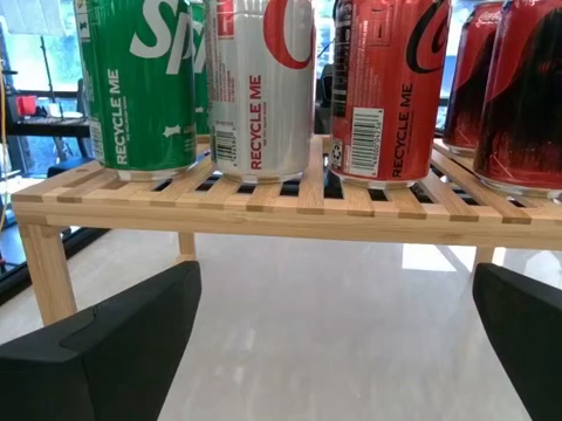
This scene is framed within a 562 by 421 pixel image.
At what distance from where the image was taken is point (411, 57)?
205 mm

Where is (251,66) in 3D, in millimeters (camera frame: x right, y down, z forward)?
(-16, -80, 211)

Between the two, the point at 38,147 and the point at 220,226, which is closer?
the point at 220,226

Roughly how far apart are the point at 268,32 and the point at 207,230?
0.375 ft

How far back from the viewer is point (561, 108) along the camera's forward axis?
20.4 cm

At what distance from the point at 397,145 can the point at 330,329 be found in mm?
230

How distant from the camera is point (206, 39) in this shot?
22.1cm

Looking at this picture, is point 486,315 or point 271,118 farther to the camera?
point 271,118

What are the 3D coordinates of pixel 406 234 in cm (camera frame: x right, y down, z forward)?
(6.8, 1.3, 20.4)

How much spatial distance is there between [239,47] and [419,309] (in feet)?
1.117

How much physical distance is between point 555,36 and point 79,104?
337.7 centimetres

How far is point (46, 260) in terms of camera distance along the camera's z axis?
9.18 inches

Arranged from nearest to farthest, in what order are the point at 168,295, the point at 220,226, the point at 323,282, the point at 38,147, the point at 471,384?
the point at 168,295 < the point at 220,226 < the point at 471,384 < the point at 323,282 < the point at 38,147

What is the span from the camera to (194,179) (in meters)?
0.246

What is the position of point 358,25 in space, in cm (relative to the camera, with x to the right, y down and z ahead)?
(4.3, -10.2, 20.7)

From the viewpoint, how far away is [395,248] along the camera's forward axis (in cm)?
56.4

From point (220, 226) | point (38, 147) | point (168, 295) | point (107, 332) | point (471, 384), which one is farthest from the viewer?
point (38, 147)

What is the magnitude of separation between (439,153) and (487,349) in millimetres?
195

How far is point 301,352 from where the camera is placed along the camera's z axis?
352 mm

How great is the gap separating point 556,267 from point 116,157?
1.868ft

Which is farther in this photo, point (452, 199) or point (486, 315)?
point (452, 199)

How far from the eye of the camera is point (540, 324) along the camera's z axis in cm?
7.6

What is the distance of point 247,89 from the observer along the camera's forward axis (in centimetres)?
21.6
